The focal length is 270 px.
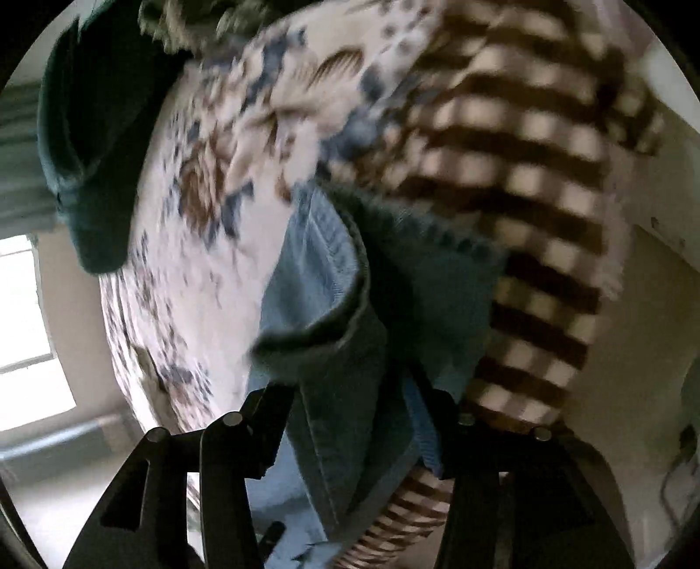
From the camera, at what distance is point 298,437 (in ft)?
0.357

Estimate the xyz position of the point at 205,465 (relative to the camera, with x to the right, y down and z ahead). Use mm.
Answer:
(-37, 43, 53)

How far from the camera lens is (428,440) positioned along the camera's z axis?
73 millimetres

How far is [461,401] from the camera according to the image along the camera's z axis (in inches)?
4.91

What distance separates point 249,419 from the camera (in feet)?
0.253

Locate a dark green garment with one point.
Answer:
(88, 145)

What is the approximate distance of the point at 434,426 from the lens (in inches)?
2.88

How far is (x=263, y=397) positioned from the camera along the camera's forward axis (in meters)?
0.089

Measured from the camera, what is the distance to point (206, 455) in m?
0.056

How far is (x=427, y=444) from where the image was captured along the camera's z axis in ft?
0.242
